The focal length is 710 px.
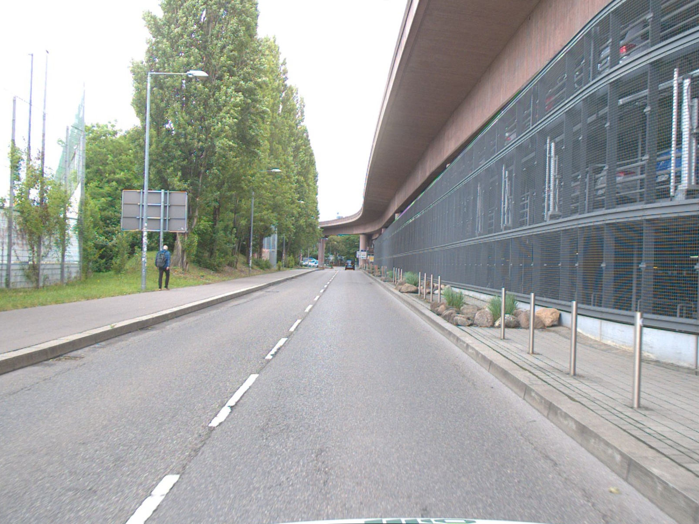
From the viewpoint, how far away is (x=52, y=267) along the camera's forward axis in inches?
1061

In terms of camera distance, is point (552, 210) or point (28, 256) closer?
point (552, 210)

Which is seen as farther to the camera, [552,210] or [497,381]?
[552,210]

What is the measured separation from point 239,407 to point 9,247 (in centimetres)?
1831

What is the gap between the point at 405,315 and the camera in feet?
66.8

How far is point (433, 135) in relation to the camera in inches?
1941

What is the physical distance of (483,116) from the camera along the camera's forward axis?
1296 inches

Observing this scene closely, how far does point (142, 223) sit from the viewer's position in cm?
3372

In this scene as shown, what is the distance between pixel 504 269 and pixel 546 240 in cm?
476

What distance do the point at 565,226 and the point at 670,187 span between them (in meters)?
4.64

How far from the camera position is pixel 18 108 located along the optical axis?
23090mm

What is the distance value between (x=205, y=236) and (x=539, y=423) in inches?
1819

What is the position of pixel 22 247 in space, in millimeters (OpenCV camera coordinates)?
(-10882, -449, 24038)

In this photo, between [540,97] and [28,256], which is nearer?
[540,97]

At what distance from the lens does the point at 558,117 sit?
658 inches

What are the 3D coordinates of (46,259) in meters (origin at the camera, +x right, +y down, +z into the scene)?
(-10.98, -0.09, 26.20)

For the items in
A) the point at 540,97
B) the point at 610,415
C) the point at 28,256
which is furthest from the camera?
the point at 28,256

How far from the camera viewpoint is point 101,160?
5024 cm

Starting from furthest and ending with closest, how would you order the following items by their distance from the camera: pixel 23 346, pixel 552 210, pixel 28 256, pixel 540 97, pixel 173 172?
pixel 173 172, pixel 28 256, pixel 540 97, pixel 552 210, pixel 23 346

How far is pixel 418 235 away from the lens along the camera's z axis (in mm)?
52288

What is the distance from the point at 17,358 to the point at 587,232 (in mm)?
10690

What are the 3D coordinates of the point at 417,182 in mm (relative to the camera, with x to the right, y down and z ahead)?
(6079, -6766, 62822)

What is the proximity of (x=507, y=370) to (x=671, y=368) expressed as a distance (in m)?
3.47
